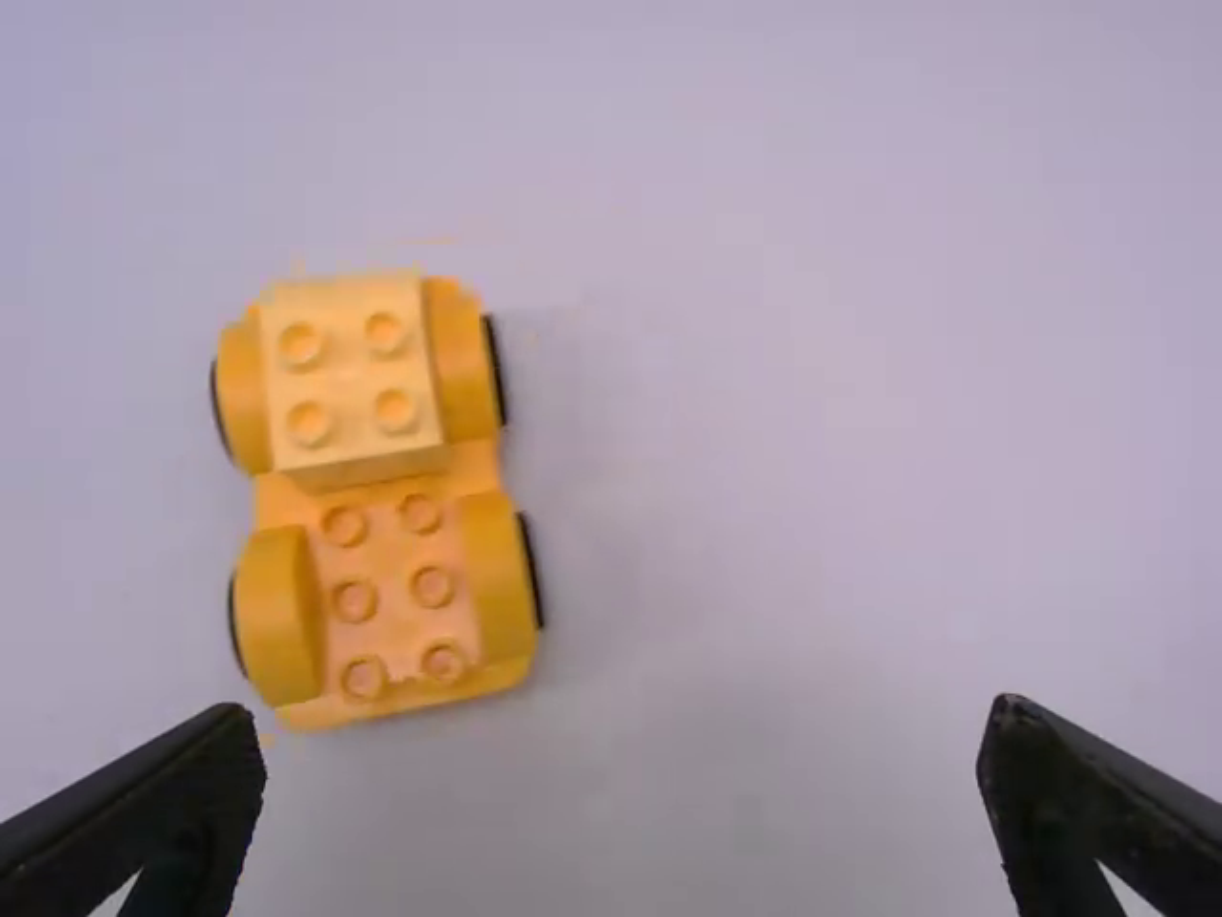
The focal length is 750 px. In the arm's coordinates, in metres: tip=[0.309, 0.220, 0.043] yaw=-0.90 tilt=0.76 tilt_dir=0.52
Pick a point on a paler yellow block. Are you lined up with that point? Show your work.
Paler yellow block: pixel (352, 381)
Where the gripper would land if lowered vertically: (570, 724)
Error right in the image ≈ -0.045 m
Error up in the image ≈ 0.065 m
Image right, in the arm's axes = (cos(yaw), sin(yaw)) = (cos(-0.90), sin(-0.90)) = (0.622, -0.783)
Image up, in the arm's axes = (-sin(yaw), cos(yaw)) = (0.783, 0.622)
Move = error right × image right + error up × image up = -0.045 × (0.622, -0.783) + 0.065 × (0.783, 0.622) = (0.023, 0.076) m
Target = tip + move = (0.309, 0.220) + (0.023, 0.076) = (0.332, 0.296) m
Distance to move = √(0.023² + 0.076²) = 0.079 m
Lined up (within 0.02 m)? 0.079 ≥ 0.02, so no
